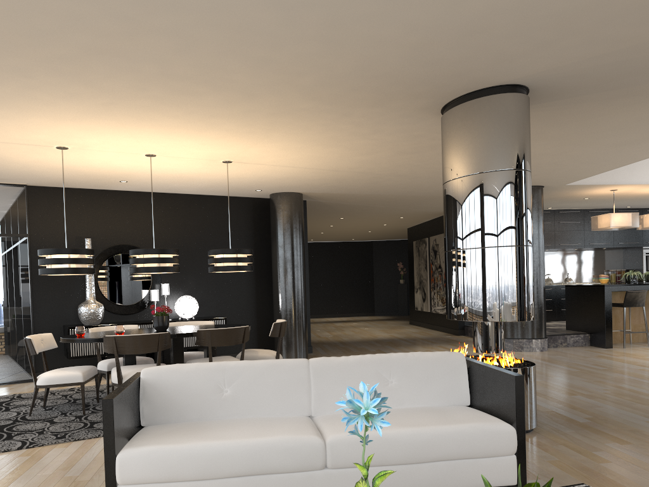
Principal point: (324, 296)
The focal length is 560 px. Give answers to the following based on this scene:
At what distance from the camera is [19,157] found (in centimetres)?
617

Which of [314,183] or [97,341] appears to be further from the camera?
[314,183]

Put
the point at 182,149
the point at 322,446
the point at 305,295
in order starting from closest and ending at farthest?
the point at 322,446 < the point at 182,149 < the point at 305,295

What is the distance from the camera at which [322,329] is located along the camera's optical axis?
49.8ft

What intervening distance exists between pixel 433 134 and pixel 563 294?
8.17 m

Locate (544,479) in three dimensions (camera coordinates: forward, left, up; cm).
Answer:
(342, -135, -112)

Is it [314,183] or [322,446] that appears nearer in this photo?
[322,446]

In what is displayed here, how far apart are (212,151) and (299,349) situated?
3.93 meters

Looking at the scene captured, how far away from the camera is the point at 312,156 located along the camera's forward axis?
21.7 feet

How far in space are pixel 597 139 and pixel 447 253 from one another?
8.94 feet

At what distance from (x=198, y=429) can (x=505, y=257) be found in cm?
273

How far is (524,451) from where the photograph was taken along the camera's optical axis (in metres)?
2.81

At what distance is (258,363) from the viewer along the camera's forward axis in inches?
128

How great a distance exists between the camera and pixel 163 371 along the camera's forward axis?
3172mm

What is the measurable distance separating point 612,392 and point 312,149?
4132mm

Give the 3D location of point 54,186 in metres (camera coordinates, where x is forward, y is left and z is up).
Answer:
(7.95, 3.83, 1.57)

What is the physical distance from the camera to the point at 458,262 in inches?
184

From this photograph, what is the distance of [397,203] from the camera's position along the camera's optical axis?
1074 cm

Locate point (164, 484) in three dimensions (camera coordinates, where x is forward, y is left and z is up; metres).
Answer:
(2.58, 0.74, -0.87)

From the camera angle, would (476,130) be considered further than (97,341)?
No

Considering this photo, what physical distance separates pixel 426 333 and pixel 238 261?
24.3ft

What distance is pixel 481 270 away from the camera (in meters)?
4.47

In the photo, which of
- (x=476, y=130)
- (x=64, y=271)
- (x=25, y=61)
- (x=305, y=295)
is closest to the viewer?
(x=25, y=61)
